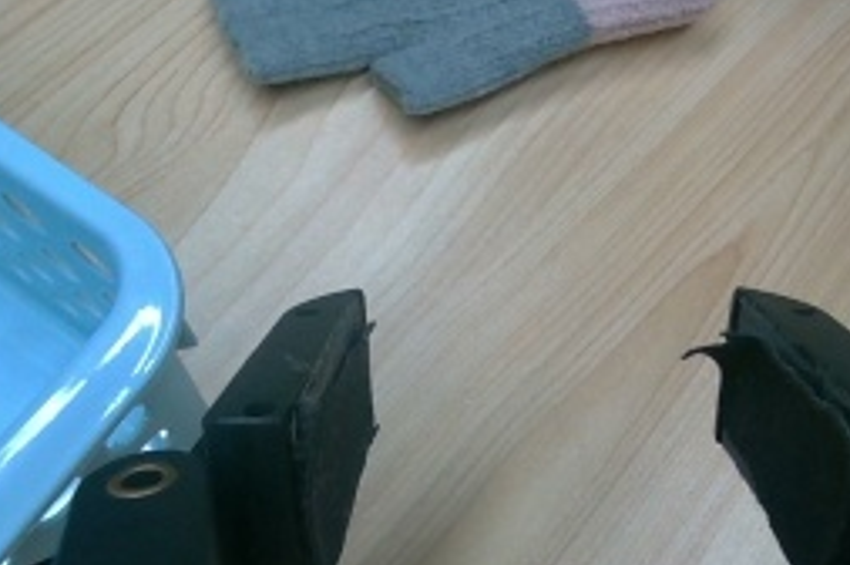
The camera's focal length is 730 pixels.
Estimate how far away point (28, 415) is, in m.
0.092
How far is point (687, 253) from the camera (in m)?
0.214
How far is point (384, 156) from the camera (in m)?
0.215
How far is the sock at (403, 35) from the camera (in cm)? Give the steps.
Real size ≈ 12.7 cm
Edges: (230, 35), (636, 35)
Size in the image = 636 - 230 = 406 px
Distance from the camera = focal length * real size / size in the image = 730 * 12.7 / 406 = 22.8 cm
